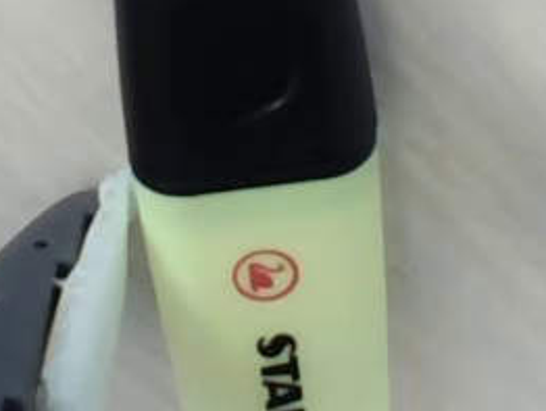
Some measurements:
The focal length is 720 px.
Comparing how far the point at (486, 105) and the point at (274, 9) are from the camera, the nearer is the point at (274, 9).
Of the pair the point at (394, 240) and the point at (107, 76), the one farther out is the point at (394, 240).
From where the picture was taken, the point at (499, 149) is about 13 cm away.
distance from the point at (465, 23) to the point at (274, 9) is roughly 4 cm
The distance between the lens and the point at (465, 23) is 12 cm.
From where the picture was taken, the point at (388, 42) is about 12 cm away.
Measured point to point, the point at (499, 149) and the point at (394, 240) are 2 cm apart.
